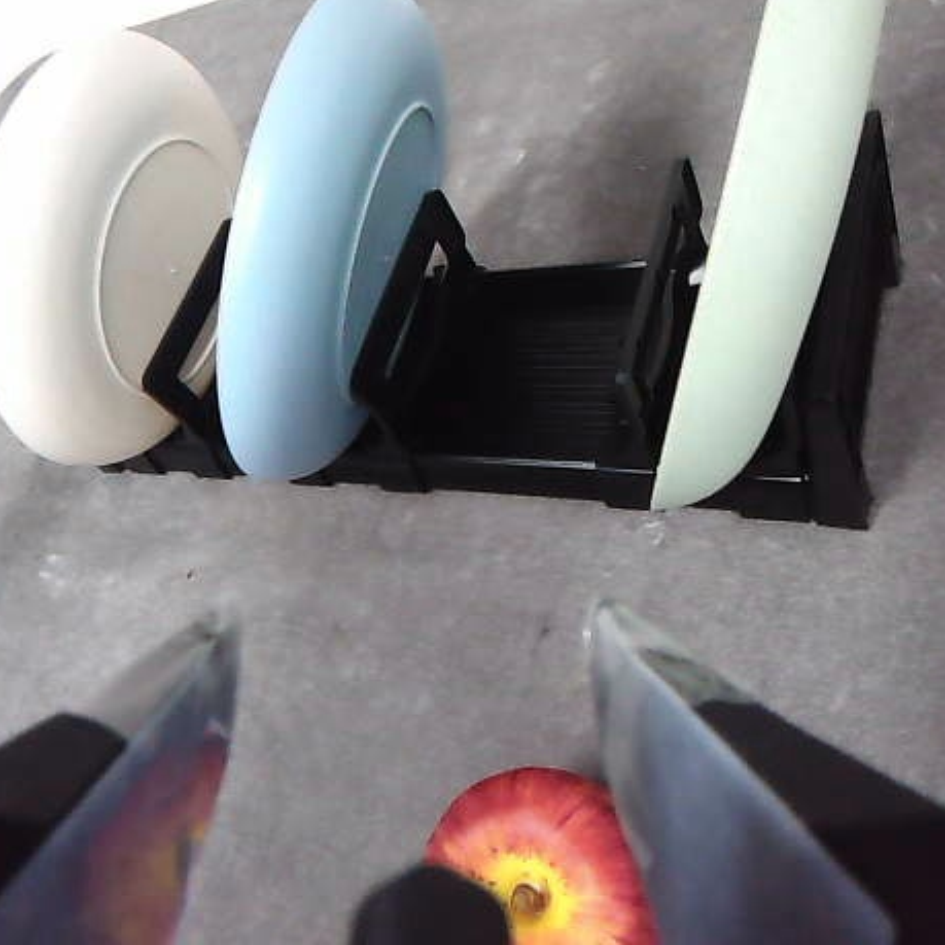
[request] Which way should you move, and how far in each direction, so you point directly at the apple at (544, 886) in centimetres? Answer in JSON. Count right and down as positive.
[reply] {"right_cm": 3, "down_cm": 13}
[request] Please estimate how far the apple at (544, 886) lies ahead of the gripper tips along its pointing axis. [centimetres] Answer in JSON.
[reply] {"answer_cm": 7}
